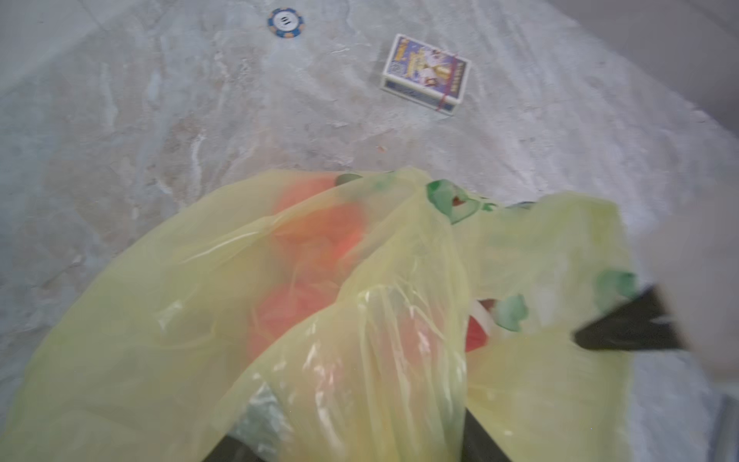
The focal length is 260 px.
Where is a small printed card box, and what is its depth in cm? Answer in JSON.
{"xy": [427, 74], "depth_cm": 28.6}
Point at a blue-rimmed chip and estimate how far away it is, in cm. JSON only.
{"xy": [285, 23], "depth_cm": 28.9}
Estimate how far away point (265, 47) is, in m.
0.28
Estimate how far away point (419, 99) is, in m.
0.29
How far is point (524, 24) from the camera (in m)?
0.34
